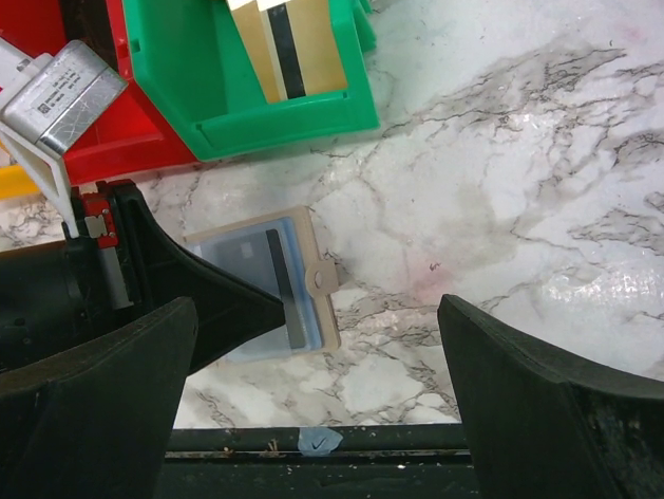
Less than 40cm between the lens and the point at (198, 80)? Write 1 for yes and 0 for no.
1
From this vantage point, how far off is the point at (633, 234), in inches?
The depth is 9.0in.
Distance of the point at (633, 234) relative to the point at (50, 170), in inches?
roughly 11.4in
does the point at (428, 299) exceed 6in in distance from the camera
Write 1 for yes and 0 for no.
1
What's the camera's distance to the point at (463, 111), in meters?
Its depth is about 0.249m.
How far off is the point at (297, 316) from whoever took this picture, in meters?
Estimated at 0.289m.
